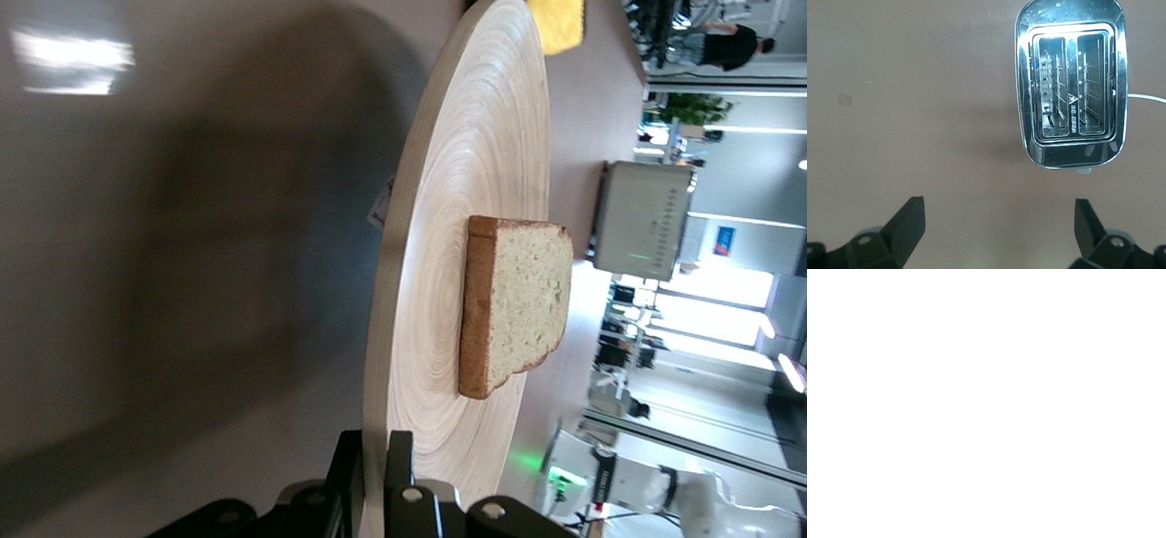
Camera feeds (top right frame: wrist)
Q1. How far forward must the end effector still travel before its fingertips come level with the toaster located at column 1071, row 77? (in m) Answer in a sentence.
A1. The gripper's remaining advance to be level with the toaster located at column 1071, row 77 is 0.21 meters.

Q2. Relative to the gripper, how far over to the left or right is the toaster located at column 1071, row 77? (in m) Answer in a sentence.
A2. The arm's lateral step to align the jaws with the toaster located at column 1071, row 77 is 0.09 meters to the right.

